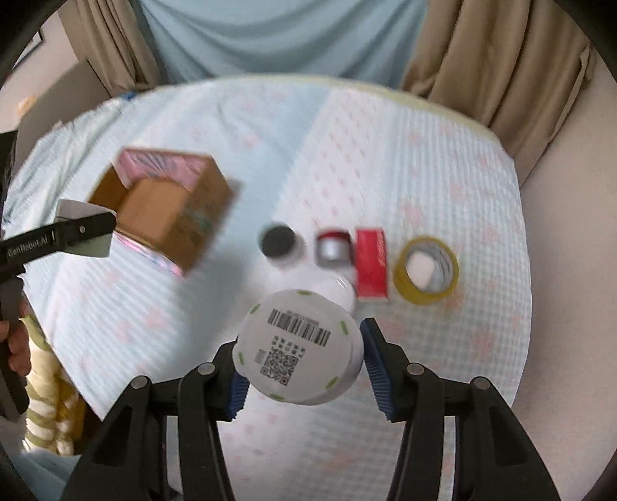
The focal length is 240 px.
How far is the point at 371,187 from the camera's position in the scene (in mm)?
390

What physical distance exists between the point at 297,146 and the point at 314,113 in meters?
0.126

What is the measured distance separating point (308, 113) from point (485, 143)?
46.2 cm

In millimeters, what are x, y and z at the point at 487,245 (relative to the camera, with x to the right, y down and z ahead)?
(321, -33, 333)

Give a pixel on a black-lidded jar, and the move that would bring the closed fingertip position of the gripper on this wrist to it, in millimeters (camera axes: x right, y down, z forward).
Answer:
(278, 244), offset (-42, -63, 193)

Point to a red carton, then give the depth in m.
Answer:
(371,266), 0.300 m

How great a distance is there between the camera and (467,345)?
0.280 meters

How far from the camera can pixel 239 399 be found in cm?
7.4

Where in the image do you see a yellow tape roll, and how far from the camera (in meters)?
(426, 270), 0.311 meters

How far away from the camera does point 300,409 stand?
0.901ft

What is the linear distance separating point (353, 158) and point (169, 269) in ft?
1.289

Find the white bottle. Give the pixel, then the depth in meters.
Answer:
(301, 347), 0.075 meters

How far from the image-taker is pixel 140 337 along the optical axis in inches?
12.68

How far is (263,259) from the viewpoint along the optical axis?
36.1 cm

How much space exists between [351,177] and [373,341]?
1.193 ft

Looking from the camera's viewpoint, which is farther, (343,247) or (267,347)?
(343,247)

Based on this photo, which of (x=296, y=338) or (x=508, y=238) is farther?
(x=508, y=238)

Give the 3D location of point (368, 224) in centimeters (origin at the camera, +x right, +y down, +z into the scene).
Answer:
(9.7, -6.3, 36.6)

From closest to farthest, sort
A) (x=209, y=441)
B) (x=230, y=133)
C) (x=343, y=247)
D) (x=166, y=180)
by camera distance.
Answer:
(x=209, y=441)
(x=343, y=247)
(x=166, y=180)
(x=230, y=133)

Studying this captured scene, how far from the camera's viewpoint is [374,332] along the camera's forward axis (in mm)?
100

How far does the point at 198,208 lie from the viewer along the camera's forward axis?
0.334 meters
